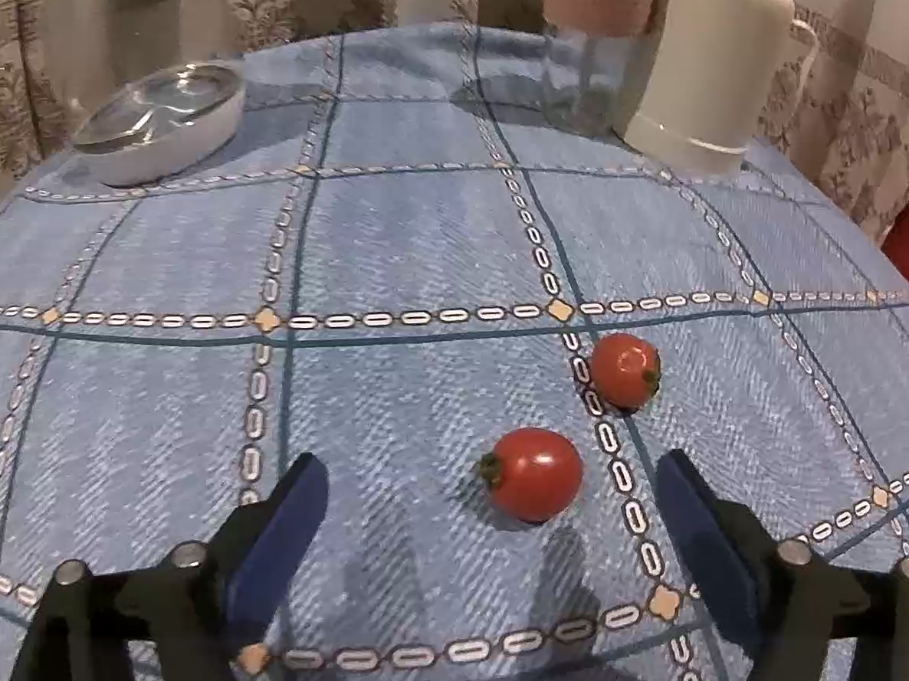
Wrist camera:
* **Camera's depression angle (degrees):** 49
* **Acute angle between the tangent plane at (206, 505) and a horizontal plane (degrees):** 0
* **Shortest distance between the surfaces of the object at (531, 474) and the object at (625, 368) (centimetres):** 3.9
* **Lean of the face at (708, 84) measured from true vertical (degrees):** 0
